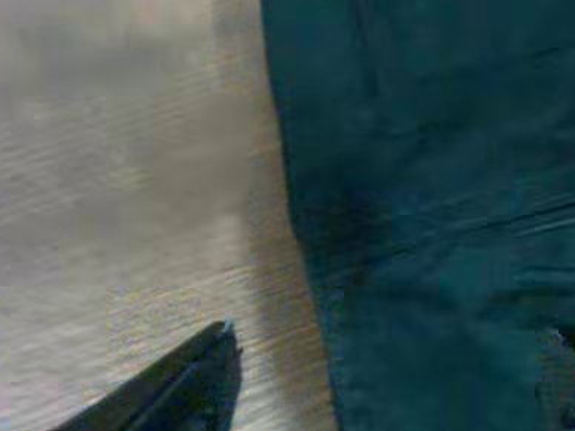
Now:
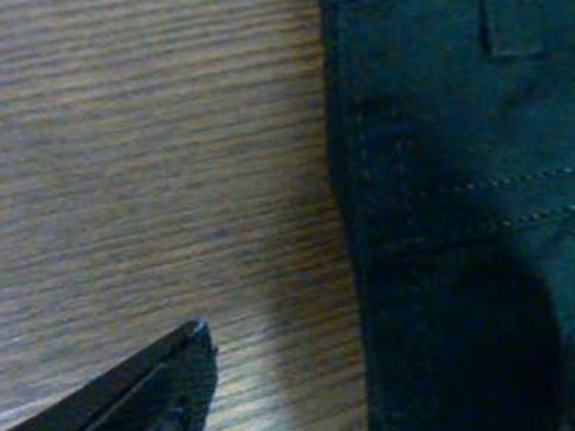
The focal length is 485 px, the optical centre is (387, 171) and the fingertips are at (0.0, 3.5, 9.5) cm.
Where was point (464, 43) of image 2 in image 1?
[368, 129]
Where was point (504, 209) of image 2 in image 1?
[408, 233]
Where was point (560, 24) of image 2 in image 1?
[434, 107]
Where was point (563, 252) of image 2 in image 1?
[455, 257]
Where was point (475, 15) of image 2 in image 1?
[374, 111]
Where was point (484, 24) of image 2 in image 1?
[380, 116]
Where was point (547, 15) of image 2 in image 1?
[424, 102]
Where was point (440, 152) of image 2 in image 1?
[359, 200]
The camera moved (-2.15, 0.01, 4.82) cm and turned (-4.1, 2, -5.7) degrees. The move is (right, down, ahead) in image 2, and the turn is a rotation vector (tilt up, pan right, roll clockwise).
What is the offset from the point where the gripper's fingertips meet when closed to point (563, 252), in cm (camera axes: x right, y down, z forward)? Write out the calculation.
In image 1: (455, 257)
Lens distortion: small
With the camera's turn undone = (455, 257) rotated by (4.1, -2, 5.7) degrees = (430, 227)
Shift in x = 430 − 563 = -133 px
Pixels from centre = 430 − 387 = 43 px
Depth = (focal length × move right − pixels from centre × move ahead) / shift = (485 × (-2.15) − 43 × 4.82) / (-133) = (-1042.75 − 207.26) / (-133) = -1250.01 / (-133) = 9.4 cm
Right of the camera = (x − centre x) × depth / focal length = (563 − 387) × 9.4 / 485 = 3.4 cm
Down from the camera = (y − centre y) × depth / focal length = (252 − 171) × 9.4 / 485 = 1.6 cm
Offset = (right, down, depth) − fingertips = (3.4, 1.6, 9.4) − (0.0, 3.5, 9.5) = (3.4, -1.9, -0.1) cm
Between the fingers? maybe
